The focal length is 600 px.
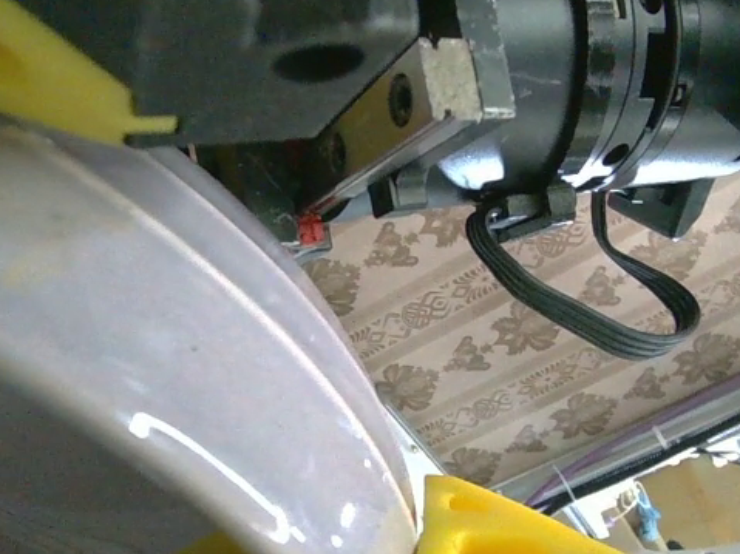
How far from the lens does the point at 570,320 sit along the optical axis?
0.119 m

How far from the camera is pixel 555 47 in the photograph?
9.9 centimetres

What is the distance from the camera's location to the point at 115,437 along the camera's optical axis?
0.046m

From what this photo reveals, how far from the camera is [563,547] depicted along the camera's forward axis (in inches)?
2.67

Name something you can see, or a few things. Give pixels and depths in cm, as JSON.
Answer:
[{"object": "lilac bowl", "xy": [67, 349], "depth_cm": 4.7}]

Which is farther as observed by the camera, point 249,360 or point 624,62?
point 624,62

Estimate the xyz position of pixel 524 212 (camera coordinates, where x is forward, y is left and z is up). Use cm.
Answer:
(11.9, -3.1, 1.3)

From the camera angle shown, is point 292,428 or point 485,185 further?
point 485,185

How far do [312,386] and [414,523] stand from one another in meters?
0.024

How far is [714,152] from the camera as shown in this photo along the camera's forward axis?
133mm

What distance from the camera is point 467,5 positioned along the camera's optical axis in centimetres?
6.7

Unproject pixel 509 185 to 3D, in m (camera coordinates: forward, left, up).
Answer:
(0.115, -0.027, 0.017)

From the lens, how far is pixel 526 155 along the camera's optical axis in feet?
0.355

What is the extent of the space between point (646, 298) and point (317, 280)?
0.990 feet

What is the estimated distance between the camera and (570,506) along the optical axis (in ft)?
2.098

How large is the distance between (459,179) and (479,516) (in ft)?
0.189

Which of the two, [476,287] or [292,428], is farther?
[476,287]

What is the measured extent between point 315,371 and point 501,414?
58.3 centimetres
